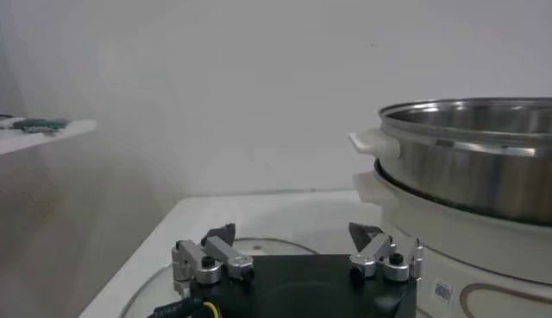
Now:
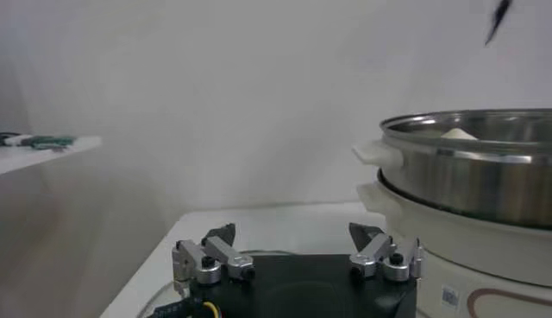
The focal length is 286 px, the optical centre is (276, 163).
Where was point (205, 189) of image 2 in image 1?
[202, 175]
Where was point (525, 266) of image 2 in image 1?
[521, 262]
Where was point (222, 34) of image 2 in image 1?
[220, 15]
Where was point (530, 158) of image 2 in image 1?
[533, 151]
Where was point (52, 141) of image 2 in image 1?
[43, 124]
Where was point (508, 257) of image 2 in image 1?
[504, 252]
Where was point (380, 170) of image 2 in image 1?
[378, 160]
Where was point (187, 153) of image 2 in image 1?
[184, 138]
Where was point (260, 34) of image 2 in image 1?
[259, 16]
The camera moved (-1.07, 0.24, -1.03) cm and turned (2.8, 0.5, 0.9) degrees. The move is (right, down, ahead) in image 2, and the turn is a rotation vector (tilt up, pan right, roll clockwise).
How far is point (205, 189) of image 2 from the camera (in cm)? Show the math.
Match in image 1: (202, 175)
Lens distortion: small
Corrected for the turn = (202, 175) rotated by (-2.8, -0.5, -0.9) degrees = (199, 190)
Parallax in x = 199 - 205 = -6 px, too small to triangulate
Depth by eye ≈ 72.1 cm
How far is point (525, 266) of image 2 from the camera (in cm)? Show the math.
Match in image 1: (521, 262)
Lens distortion: small
Corrected for the turn = (521, 262) rotated by (-2.8, -0.5, -0.9) degrees = (523, 273)
Parallax in y = 273 - 266 = 7 px, too small to triangulate
Depth by eye ≈ 24.9 cm
